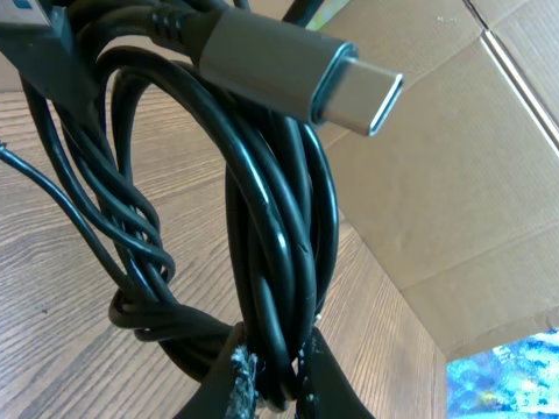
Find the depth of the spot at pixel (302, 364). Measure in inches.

It's 3.1 in away.

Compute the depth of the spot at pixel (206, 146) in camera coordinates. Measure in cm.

About 61.7 cm.

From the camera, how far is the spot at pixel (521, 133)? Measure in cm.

Its depth is about 71.6 cm.

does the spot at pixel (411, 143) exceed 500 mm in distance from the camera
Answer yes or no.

yes

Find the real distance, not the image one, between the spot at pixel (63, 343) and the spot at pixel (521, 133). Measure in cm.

About 80.2 cm, straight-line.

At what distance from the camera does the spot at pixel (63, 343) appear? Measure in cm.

30.8 cm from the camera.

